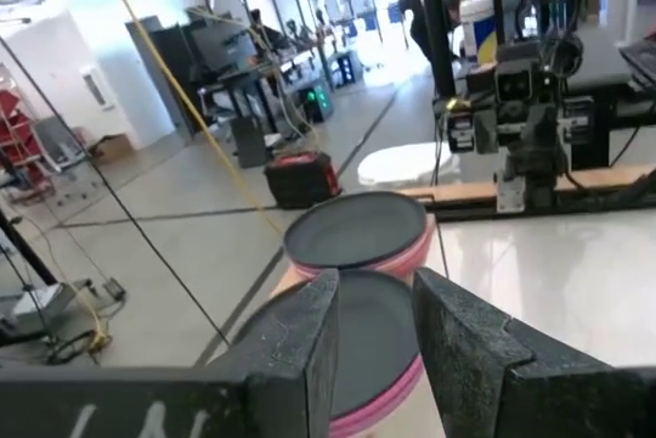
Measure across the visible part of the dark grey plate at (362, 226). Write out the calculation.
Physical size ≈ 19.0 cm
Edges: (283, 241), (425, 221)
Size in pixels = √((425 − 283)² + (241 − 221)²) = 143 px
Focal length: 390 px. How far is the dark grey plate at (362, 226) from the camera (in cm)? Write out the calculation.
Depth = focal length × physical size ÷ size in pixels = 390 × 19.0 ÷ 143 = 51.8 cm
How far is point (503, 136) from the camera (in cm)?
56.0
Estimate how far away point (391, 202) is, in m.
0.579
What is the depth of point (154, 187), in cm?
430.8
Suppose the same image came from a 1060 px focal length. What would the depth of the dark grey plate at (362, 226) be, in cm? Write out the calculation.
Depth = focal length × physical size ÷ size in pixels = 1060 × 19.0 ÷ 143 = 140.8 cm
